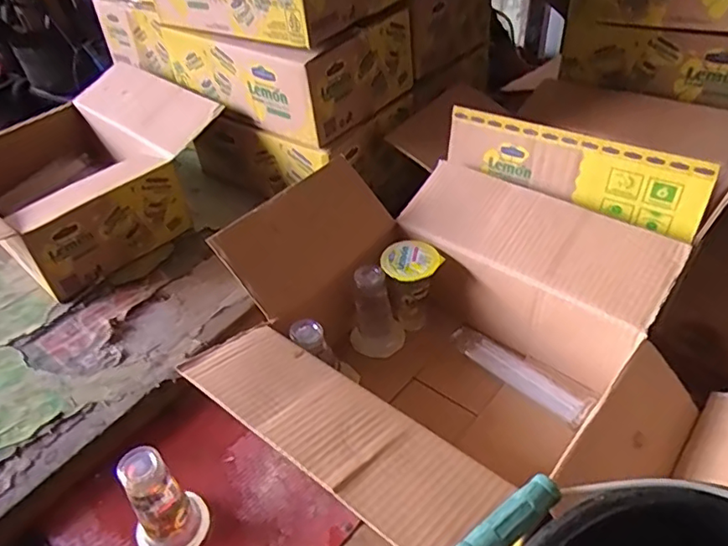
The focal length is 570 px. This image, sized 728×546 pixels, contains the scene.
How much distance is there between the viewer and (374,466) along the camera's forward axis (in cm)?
48.1

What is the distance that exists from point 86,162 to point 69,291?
1.016 ft

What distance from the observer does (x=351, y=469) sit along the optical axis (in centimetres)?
47.4

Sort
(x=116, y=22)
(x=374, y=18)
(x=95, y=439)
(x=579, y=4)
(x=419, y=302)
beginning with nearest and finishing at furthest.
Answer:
(x=95, y=439) < (x=419, y=302) < (x=374, y=18) < (x=579, y=4) < (x=116, y=22)

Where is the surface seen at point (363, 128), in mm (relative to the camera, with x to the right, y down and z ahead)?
(-1, -233, 910)

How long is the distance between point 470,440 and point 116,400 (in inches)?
16.87

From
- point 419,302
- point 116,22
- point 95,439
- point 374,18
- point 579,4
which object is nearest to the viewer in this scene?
point 95,439

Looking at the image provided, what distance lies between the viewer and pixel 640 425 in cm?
55.4

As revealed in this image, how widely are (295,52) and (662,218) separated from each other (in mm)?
514

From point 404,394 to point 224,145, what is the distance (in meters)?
0.53

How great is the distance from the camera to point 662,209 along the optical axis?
0.68m

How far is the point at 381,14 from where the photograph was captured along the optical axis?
863mm

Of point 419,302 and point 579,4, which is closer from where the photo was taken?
point 419,302

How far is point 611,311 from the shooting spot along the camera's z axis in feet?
2.04

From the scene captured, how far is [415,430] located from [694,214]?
1.381ft

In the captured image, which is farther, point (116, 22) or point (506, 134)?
point (116, 22)

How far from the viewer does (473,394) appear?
27.79 inches

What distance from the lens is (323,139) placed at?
2.791ft

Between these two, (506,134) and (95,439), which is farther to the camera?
(506,134)

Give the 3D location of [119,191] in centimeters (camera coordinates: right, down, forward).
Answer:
(-35.4, -11.8, 81.6)

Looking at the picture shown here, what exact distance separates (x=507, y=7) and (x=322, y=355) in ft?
6.14

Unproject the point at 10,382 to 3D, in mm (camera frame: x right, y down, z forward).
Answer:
(-445, 138, 709)

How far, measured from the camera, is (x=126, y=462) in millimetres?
532
